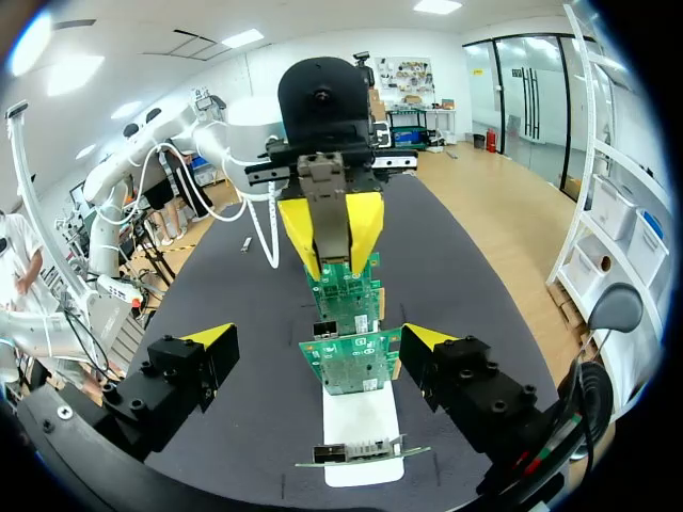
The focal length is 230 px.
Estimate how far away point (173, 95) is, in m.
2.740
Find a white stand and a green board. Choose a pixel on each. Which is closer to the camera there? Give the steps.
White stand: pixel (356, 416), depth: about 19.3 cm
Green board: pixel (347, 296), depth: about 21.6 cm
Compare the depths: 19.3 < 21.6
Closer: white stand
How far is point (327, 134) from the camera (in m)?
0.161
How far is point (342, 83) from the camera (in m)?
0.130
